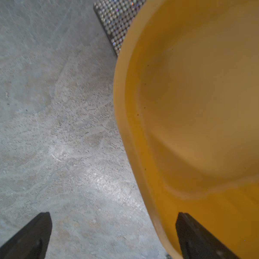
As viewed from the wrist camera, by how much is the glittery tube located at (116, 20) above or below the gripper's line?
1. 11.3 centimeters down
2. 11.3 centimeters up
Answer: 2. 11.3 centimeters up
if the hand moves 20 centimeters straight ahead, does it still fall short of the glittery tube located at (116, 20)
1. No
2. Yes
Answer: 1. No
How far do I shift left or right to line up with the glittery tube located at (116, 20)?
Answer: 0.2 centimeters to the right
